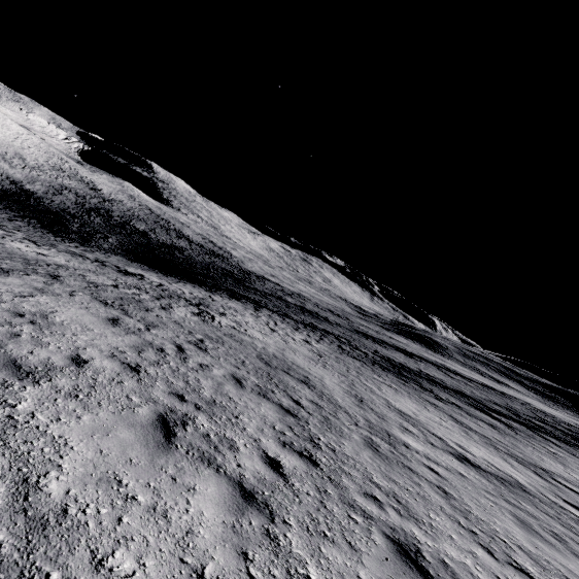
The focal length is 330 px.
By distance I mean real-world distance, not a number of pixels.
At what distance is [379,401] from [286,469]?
36.4 feet

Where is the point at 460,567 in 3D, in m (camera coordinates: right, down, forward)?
(2.60, 4.26, 4.92)

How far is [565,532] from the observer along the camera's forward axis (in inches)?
352

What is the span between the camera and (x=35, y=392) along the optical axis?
458 centimetres

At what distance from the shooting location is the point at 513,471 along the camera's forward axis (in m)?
13.3

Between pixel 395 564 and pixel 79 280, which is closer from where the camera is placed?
pixel 395 564

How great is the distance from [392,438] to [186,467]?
25.6 ft

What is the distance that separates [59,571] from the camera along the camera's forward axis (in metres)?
2.43

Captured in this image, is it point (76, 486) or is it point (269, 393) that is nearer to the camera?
point (76, 486)

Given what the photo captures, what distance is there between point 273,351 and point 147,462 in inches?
480

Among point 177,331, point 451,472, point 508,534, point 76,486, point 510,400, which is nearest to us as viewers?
point 76,486

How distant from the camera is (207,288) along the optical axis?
42275mm

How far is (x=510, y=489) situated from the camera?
1060cm

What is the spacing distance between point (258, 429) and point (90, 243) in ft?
187

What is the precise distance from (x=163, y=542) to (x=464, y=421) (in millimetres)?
20526

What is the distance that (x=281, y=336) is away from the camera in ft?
77.3

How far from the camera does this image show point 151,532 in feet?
10.3

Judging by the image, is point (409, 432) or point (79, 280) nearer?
point (409, 432)

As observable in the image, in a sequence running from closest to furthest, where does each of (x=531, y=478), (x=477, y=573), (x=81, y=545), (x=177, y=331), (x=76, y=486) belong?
1. (x=81, y=545)
2. (x=76, y=486)
3. (x=477, y=573)
4. (x=177, y=331)
5. (x=531, y=478)

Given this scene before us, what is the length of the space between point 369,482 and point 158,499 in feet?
14.5

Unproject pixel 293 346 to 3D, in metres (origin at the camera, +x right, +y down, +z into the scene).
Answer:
(0.21, 3.73, 20.94)

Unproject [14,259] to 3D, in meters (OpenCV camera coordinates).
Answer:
(-10.79, -1.15, 12.77)

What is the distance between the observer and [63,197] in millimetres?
76202
